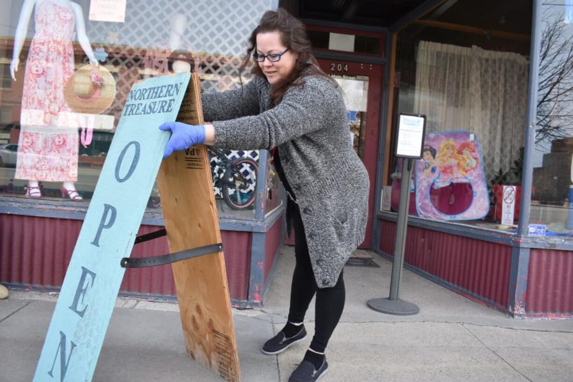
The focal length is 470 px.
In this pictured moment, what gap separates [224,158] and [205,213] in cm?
172

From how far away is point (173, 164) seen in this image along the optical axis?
2205 mm

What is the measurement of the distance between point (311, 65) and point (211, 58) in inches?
66.1

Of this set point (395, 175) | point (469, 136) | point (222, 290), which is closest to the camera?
point (222, 290)

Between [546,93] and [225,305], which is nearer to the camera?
[225,305]

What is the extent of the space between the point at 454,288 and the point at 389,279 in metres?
0.62

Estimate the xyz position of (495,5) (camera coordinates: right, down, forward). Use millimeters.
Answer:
(1958, -1739, 4449)

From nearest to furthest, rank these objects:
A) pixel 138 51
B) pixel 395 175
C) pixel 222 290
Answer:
1. pixel 222 290
2. pixel 138 51
3. pixel 395 175

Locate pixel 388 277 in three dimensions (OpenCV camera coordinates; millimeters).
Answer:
(1016, 863, 4719)

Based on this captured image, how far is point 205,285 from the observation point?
7.13ft

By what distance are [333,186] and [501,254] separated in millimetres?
2224

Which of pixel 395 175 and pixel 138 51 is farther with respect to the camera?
pixel 395 175

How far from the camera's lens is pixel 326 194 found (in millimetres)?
2176

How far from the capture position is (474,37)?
4.84 metres

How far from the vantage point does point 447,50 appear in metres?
5.18

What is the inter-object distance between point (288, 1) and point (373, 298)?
2827 mm

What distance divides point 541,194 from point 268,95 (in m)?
2.55

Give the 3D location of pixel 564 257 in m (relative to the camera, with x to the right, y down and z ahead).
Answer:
(2.14, 0.51, 3.66)

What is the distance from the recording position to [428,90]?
540cm

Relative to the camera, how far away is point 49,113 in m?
3.61

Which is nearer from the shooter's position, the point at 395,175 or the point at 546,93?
the point at 546,93

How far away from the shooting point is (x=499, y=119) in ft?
14.9

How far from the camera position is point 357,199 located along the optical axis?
7.38 feet
